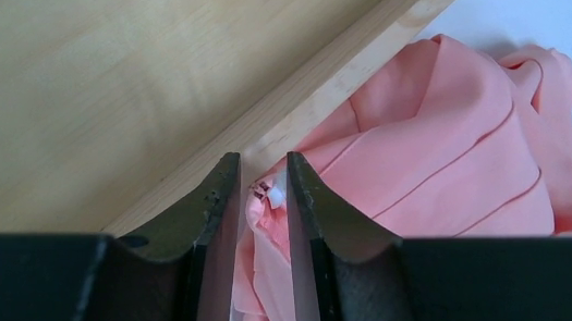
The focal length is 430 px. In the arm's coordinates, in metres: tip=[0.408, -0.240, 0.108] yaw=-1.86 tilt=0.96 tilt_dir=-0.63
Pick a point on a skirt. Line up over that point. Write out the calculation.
Skirt: at (438, 143)
Where the gripper would land: (190, 146)
Error right in the image: about 0.115 m
Error up in the image: about 0.002 m
Image right, in the arm's axes = (cos(yaw), sin(yaw)) = (cos(-1.86), sin(-1.86)) = (-0.285, -0.958)
Image up, in the arm's axes = (-sin(yaw), cos(yaw)) = (0.958, -0.285)
Move = error right * image right + error up * image up = 0.115 * (-0.285, -0.958) + 0.002 * (0.958, -0.285) = (-0.031, -0.111) m
Goal = tip + move = (0.408, -0.240) + (-0.031, -0.111) = (0.377, -0.351) m
Distance to move = sqrt((-0.031)^2 + (-0.111)^2) = 0.115 m
Lined up already (within 0.02 m)? 0.115 >= 0.02, so no
